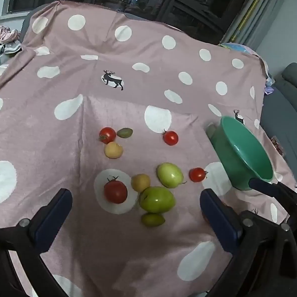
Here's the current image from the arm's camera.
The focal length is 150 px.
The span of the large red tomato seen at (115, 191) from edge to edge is 3cm.
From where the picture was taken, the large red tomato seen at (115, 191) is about 19cm away.
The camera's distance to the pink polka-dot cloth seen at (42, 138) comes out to 22cm.
